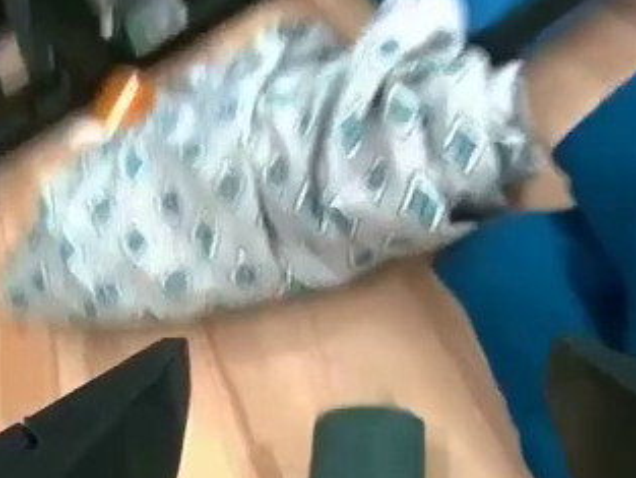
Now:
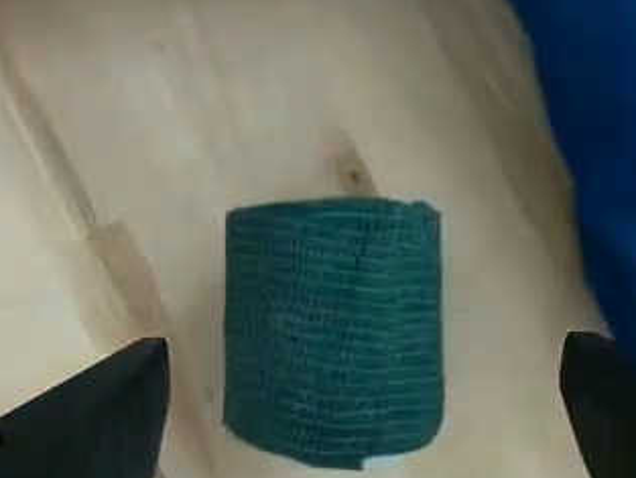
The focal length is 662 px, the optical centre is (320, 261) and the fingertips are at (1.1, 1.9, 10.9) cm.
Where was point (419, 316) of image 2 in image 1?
[403, 462]
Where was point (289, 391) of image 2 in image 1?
out of view
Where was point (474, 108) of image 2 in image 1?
[460, 374]
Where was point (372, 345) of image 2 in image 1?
[376, 477]
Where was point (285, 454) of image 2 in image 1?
out of view
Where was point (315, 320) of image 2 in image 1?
[347, 463]
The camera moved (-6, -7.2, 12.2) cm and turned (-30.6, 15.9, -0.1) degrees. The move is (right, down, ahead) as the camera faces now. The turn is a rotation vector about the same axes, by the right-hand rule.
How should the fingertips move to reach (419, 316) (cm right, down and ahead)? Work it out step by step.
Match in image 1: (403, 462)
Lens distortion: small
With the camera's turn undone = (403, 462) rotated by (30.6, -15.9, 0.1) degrees = (214, 97)
Shift in y = 97 - 316 = -219 px
Pixels from centre = 97 - 261 = -164 px
Depth = (focal length * move down - pixels from centre * move ahead) / shift = (662 * (-7.2) - (-164) * 12.2) / (-219) = (-4766.4 - (-2000.8)) / (-219) = -2765.6 / (-219) = 12.6 cm
Right of the camera = (x - centre x) * depth / focal length = (419 - 320) * 12.6 / 662 = 1.9 cm
Down from the camera = (y - centre y) * depth / focal length = (316 - 261) * 12.6 / 662 = 1.0 cm
From the fingertips = (right, down, depth) - fingertips = (1.9, 1.0, 12.6) - (1.1, 1.9, 10.9) = (0.8, -0.9, 1.7) cm
Between the fingers? no
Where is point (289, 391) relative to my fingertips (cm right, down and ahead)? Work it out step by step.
Match in image 1: out of view, so can't triangulate
Depth by eye ≈ 12.7 cm
Right of the camera = (x - centre x) * depth / focal length = (289 - 320) * 12.7 / 662 = -0.6 cm
Down from the camera = (y - centre y) * depth / focal length = (391 - 261) * 12.7 / 662 = 2.5 cm
From the fingertips = (right, down, depth) - fingertips = (-0.6, 2.5, 12.7) - (1.1, 1.9, 10.9) = (-1.7, 0.6, 1.8) cm
Between the fingers? maybe
